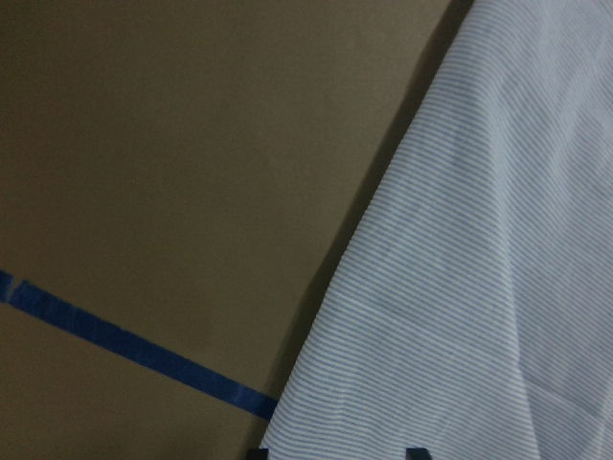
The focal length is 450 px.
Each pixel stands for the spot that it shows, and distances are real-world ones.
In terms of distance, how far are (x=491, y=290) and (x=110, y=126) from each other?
18.0 centimetres

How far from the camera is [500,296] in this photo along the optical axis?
215 millimetres

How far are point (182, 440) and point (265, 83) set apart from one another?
0.154 metres

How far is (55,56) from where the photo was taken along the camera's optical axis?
15.2 cm

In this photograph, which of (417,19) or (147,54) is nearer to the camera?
(147,54)

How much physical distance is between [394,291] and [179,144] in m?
0.111

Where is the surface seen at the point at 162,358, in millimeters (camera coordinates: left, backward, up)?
(59, -182, -52)

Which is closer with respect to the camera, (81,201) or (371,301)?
(81,201)

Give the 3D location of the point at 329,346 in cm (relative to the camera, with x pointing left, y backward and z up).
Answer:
(-1.0, -19.6, -5.0)

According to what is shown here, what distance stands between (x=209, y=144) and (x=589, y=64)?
199 millimetres

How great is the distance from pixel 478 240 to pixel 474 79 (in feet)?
0.238

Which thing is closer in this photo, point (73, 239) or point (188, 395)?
point (73, 239)

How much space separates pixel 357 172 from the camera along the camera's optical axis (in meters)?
0.197

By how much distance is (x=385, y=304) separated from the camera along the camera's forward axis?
20.1cm

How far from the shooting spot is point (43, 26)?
15.0 centimetres

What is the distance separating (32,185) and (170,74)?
0.063m

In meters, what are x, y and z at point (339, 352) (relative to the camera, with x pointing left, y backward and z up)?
(-0.014, -0.197, -0.053)

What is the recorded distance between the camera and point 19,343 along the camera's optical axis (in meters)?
0.163

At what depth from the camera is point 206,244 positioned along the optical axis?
0.596 feet

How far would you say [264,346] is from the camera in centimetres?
19.7

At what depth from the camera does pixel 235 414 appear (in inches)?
7.79
